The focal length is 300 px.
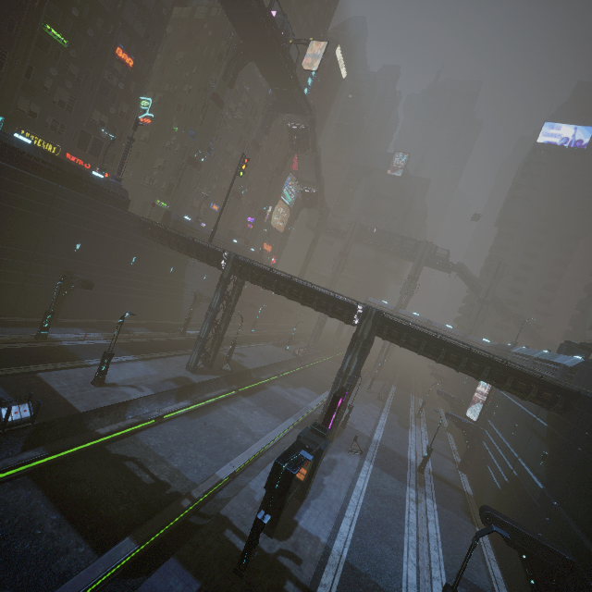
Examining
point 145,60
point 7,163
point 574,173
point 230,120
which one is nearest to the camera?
point 7,163

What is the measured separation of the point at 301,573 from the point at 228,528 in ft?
12.1

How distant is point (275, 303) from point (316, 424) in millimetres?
51325

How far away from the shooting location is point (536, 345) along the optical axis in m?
58.2

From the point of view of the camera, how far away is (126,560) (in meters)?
11.7

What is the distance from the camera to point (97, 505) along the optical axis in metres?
13.6

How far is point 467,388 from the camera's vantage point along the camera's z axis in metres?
43.2

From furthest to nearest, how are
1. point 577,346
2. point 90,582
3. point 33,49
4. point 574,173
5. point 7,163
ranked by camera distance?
1. point 574,173
2. point 33,49
3. point 577,346
4. point 7,163
5. point 90,582

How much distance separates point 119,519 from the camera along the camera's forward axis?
43.8 ft

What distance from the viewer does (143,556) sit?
40.1 feet

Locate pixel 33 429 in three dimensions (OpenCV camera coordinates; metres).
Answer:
(-13.48, 6.87, 15.21)

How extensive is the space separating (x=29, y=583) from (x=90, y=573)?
1.89 metres

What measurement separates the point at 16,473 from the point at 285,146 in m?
59.0

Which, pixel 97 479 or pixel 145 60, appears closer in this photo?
pixel 97 479

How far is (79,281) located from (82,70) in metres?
24.2

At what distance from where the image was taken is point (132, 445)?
17953mm

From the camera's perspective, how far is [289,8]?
178 feet

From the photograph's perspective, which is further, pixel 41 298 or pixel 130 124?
pixel 130 124

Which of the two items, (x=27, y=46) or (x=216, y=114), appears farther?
(x=216, y=114)

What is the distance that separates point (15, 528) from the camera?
37.6ft

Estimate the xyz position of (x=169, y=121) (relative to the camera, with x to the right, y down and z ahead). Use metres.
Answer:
(-19.42, -26.82, 45.53)

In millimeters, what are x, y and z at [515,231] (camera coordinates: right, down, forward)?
(52371, -15325, 70562)

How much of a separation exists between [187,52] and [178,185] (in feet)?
83.5
